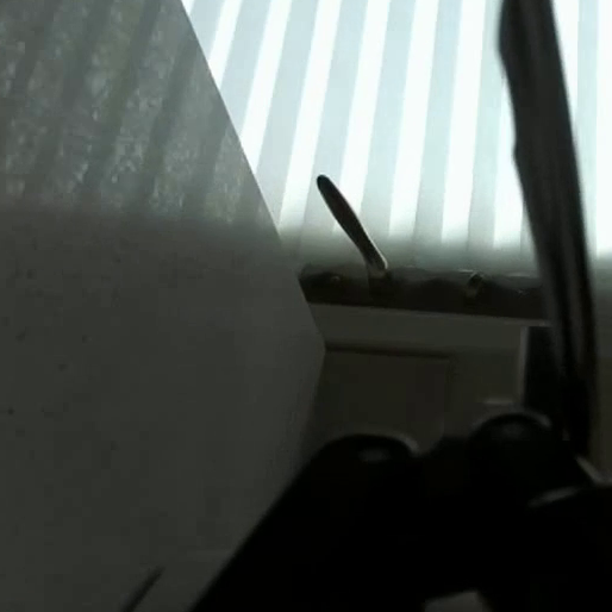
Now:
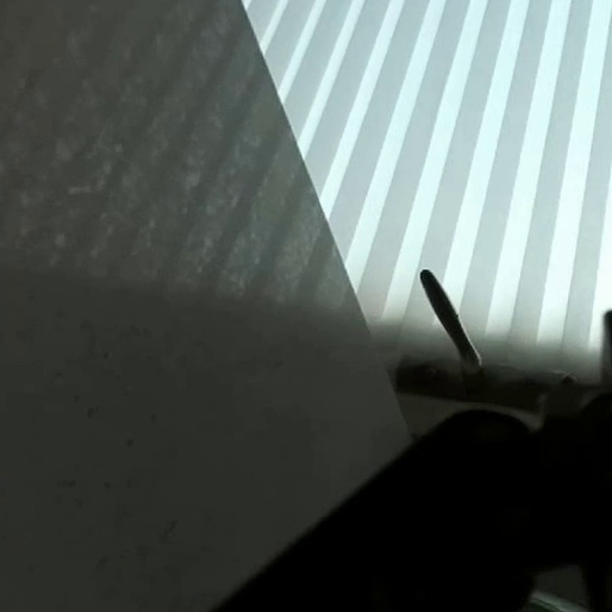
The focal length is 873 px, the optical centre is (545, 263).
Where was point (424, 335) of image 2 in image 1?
[325, 241]
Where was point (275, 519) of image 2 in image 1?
[207, 434]
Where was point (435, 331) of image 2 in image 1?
[336, 237]
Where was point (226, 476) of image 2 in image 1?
[158, 394]
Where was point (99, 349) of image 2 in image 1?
[23, 268]
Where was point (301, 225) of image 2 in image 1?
[209, 129]
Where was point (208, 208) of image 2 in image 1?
[118, 112]
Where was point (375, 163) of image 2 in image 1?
[256, 63]
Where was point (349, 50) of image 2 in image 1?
out of view
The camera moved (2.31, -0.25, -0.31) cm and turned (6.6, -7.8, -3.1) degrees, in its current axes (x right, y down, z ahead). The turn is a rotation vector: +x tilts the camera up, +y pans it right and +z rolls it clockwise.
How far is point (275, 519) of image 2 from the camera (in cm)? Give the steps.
Same point in image 1: (207, 434)
Lens distortion: small
Without the rotation = (207, 434) rotated by (-6.6, 7.8, 3.1) degrees = (319, 516)
Disparity in x = 319 − 275 = 44 px
Pixels from centre = 319 − 545 = -226 px
Depth = (focal length × move right − pixels from centre × move ahead) / disparity = (873 × 2.31 − (-226) × (-0.31)) / 44 = (2016.63 − 70.06) / 44 = 1946.57 / 44 = 44.2 cm
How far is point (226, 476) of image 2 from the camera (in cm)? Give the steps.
Same point in image 1: (158, 394)
Lens distortion: small
Without the rotation = (158, 394) rotated by (-6.6, 7.8, 3.1) degrees = (277, 472)
Disparity in x = 277 − 226 = 51 px
Pixels from centre = 277 − 545 = -268 px
Depth = (focal length × move right − pixels from centre × move ahead) / disparity = (873 × 2.31 − (-268) × (-0.31)) / 51 = (2016.63 − 83.08) / 51 = 1933.55 / 51 = 37.9 cm
